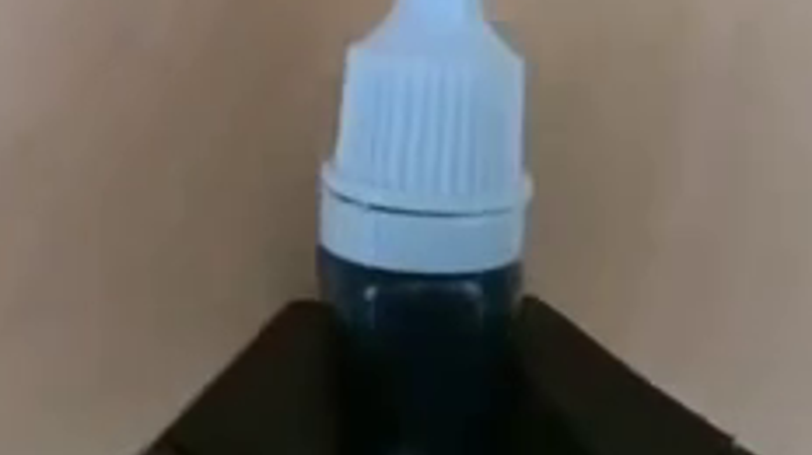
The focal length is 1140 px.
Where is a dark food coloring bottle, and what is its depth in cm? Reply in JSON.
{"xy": [425, 187], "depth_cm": 9.3}
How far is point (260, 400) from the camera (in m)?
0.08
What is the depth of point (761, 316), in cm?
11.2
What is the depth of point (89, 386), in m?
0.10
